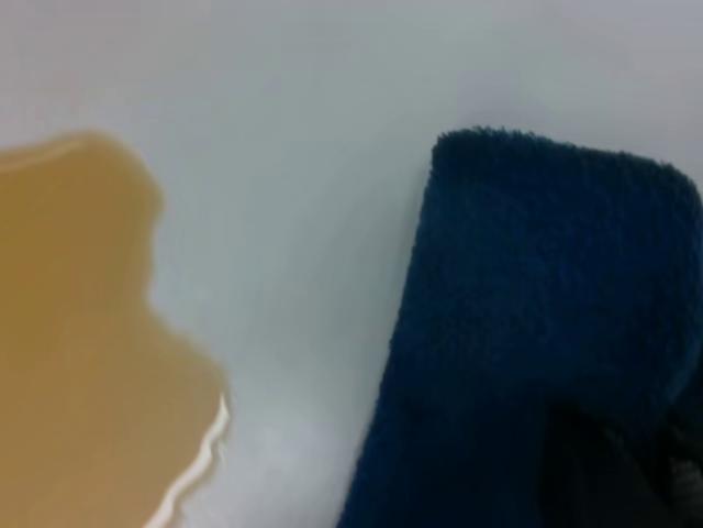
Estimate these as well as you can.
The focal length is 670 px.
Prompt: Depth-wise, which is further back, point (82,506) or point (644,117)?
Response: point (644,117)

Prompt: At what distance from the camera does point (66,267) appear? Use cm. Number only.
Response: 15.1

Prompt: Give the 3D distance separating point (82,506) and point (348,281). Use cm. Number only.
Response: 7.5

Prompt: Report the depth value at point (348,281). Use cm. Number only.
Response: 15.5

Prompt: Estimate, in the real 3D scene, the distance from point (644,117) to point (542,121). Use cm. Number only.
Response: 2.6

